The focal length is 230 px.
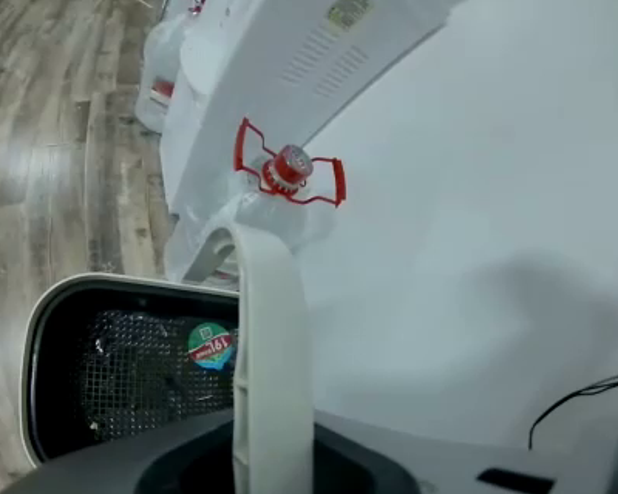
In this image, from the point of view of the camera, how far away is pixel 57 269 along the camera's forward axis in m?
0.427

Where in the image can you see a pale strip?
(272, 346)

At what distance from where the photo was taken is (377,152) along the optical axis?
48.2cm

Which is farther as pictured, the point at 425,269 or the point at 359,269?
the point at 359,269

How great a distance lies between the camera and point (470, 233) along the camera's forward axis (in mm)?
368

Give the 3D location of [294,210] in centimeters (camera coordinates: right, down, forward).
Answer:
(-2.7, -6.9, 44.6)

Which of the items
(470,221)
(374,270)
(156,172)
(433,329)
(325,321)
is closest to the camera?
(470,221)

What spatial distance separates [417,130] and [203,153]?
0.445 m

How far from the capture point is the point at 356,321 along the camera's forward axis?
21.13 inches

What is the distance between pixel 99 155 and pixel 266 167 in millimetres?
697

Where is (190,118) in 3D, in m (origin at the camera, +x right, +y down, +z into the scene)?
(-0.245, -0.296, 0.457)

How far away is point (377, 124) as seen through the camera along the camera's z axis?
1.558ft

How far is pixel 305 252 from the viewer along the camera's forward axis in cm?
65.6

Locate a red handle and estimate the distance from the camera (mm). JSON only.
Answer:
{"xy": [288, 175], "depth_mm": 384}

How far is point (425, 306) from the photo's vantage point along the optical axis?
0.423 metres

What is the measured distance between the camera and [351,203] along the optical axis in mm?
539

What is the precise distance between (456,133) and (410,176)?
0.112 m

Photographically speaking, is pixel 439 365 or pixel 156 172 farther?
pixel 156 172

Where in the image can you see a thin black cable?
(569,395)

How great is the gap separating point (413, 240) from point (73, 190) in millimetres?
941
